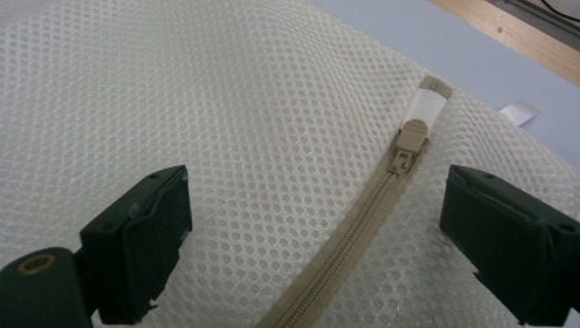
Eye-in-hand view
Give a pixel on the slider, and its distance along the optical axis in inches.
(410, 139), 4.4 inches
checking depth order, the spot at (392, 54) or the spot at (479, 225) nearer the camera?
the spot at (479, 225)
